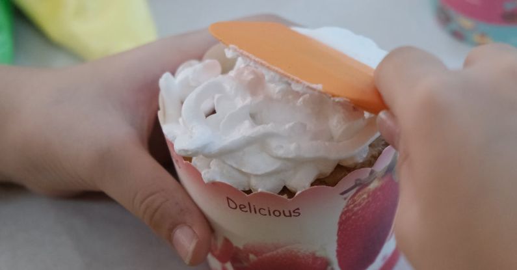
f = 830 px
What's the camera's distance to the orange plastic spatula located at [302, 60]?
approx. 9.1 inches
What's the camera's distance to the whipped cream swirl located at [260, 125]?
approx. 9.2 inches
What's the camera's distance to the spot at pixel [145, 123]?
approx. 11.8 inches
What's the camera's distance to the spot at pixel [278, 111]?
approx. 9.4 inches
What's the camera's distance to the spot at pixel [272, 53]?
approx. 9.1 inches
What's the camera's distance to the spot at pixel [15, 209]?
approx. 12.3 inches
